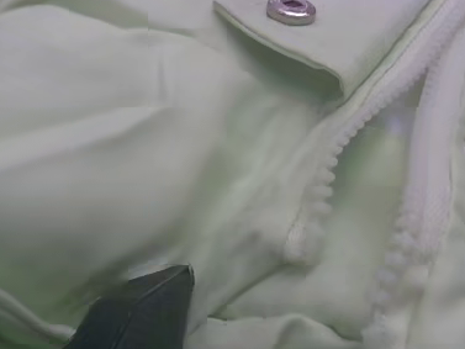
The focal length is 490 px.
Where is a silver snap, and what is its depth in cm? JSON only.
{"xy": [290, 10], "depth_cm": 11.4}
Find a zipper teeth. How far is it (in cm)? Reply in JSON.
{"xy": [307, 233], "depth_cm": 9.0}
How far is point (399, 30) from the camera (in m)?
0.11
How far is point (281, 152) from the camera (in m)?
0.10
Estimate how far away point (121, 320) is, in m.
0.07
